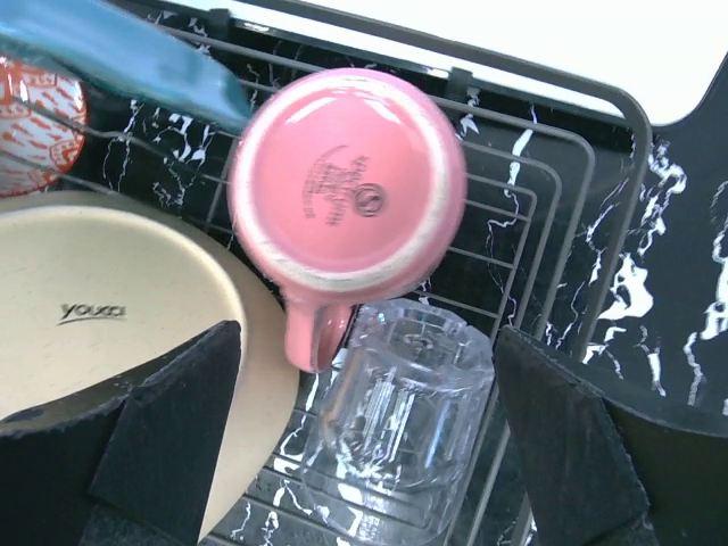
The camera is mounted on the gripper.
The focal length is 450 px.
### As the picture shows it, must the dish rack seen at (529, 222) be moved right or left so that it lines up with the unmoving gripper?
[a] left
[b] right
[a]

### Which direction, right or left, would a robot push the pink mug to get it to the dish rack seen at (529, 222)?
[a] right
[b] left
[a]

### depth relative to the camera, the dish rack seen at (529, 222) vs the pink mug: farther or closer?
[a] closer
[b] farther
[b]

